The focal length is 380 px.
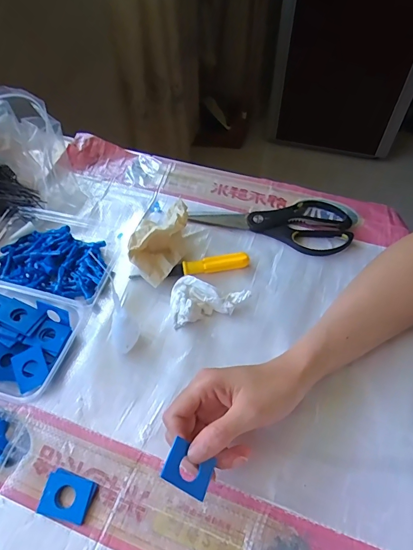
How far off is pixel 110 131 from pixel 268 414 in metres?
1.437

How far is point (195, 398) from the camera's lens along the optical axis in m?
0.314

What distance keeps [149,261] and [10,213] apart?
0.213 metres

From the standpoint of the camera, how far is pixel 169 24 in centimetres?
128.3

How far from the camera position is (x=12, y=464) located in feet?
1.135

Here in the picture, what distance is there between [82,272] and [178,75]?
125.1 cm

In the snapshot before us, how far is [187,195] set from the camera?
54.9cm

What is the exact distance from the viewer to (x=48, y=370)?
386mm

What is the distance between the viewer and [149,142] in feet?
5.289

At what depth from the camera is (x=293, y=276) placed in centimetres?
46.4

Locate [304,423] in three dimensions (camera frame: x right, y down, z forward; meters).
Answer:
(0.092, 0.140, 0.361)

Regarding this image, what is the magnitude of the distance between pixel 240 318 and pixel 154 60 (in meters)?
1.227

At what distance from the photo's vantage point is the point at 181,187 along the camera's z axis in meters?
0.557

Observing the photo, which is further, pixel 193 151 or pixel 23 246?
pixel 193 151

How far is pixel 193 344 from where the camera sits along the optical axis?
41.0 cm

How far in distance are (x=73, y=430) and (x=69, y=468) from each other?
0.033 meters

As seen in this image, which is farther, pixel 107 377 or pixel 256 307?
pixel 256 307

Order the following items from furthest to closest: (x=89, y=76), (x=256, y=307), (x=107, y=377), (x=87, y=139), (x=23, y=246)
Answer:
(x=89, y=76) → (x=87, y=139) → (x=23, y=246) → (x=256, y=307) → (x=107, y=377)

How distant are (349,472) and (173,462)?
0.164 meters

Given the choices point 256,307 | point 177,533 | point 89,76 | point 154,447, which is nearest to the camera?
point 177,533

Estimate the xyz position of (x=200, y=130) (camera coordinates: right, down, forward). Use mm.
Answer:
(-31, -679, 1750)

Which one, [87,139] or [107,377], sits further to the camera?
[87,139]

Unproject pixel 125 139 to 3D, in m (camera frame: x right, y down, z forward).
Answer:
(-0.336, -0.561, 1.530)
